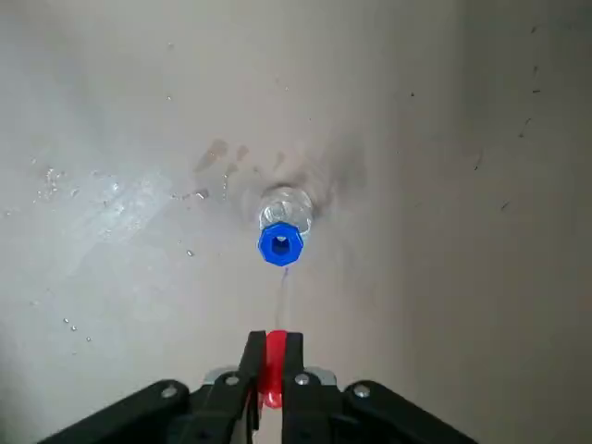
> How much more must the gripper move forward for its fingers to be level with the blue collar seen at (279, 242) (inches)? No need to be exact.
Approx. 6 inches.
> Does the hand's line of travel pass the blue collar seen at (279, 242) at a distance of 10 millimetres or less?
No.
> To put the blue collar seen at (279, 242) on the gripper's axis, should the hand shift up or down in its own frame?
Up.
